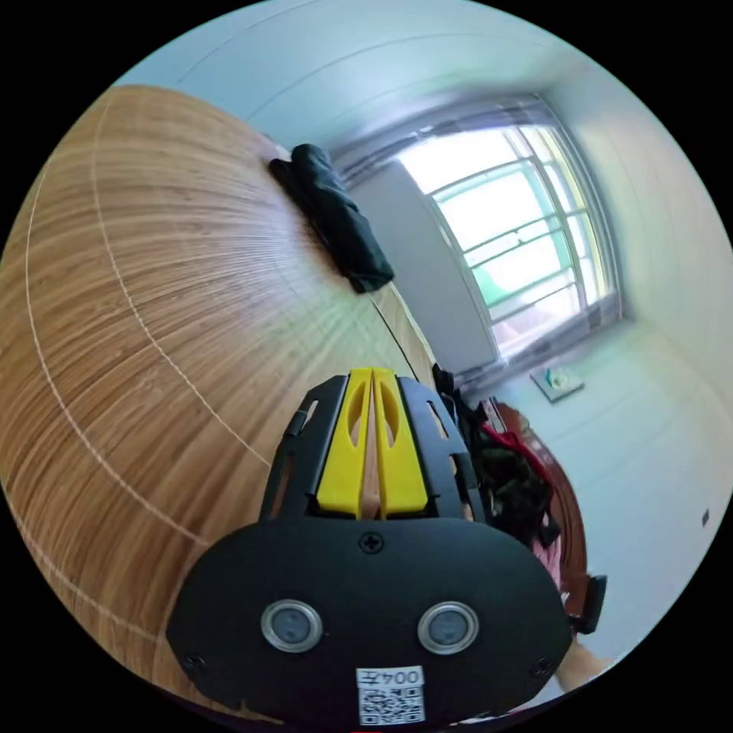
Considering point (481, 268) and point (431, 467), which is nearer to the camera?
point (431, 467)

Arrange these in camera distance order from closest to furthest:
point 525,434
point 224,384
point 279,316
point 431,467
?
point 431,467 < point 224,384 < point 279,316 < point 525,434

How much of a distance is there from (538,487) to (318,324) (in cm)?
90.0

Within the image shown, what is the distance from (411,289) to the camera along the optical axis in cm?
213.5

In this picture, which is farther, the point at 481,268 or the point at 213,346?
the point at 481,268

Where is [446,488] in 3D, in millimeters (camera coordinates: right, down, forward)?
(26, 40, 61)

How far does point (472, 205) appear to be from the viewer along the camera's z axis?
1.716 m

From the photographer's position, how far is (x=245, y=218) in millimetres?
240

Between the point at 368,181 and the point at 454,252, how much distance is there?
113.7 cm

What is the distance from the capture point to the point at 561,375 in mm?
1849

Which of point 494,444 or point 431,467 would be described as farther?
point 494,444

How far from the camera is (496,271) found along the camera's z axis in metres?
1.991

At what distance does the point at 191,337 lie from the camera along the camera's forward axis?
12.7 cm

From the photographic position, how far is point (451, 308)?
7.143ft

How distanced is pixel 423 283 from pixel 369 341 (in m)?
1.919

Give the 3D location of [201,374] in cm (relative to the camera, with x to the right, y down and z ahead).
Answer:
(-11.5, 0.4, 12.6)

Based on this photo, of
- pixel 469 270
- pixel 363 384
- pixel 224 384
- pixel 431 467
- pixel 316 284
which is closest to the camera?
pixel 431 467

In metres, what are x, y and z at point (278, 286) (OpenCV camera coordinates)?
(-0.111, -0.101, 0.251)

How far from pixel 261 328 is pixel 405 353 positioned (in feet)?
1.882

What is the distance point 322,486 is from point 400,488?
25 millimetres

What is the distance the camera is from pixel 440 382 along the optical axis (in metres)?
1.065

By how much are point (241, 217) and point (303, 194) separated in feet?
0.997

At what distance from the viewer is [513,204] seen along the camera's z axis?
62.82 inches
